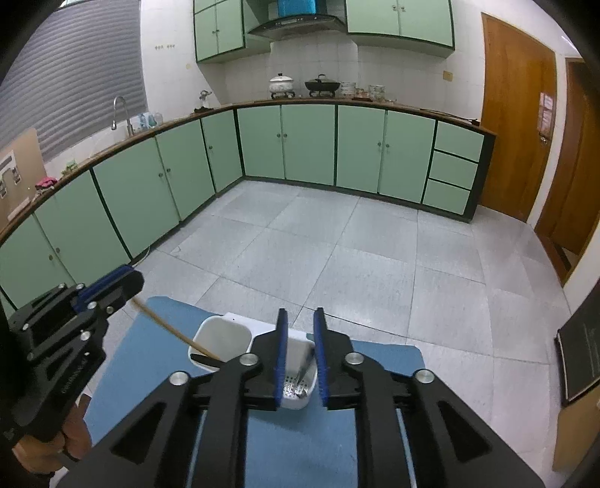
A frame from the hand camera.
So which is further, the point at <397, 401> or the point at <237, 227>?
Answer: the point at <237, 227>
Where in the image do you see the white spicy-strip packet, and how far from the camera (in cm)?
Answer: This photo doesn't show any white spicy-strip packet.
